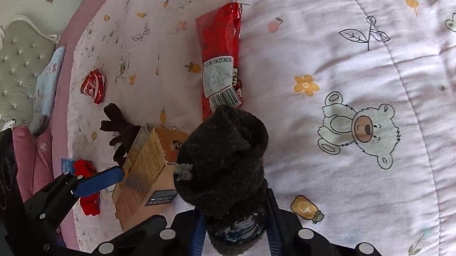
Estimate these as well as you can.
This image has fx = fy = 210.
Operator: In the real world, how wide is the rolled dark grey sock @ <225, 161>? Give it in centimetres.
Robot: 4.6 cm
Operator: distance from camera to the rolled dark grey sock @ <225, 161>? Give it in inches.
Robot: 3.7 in
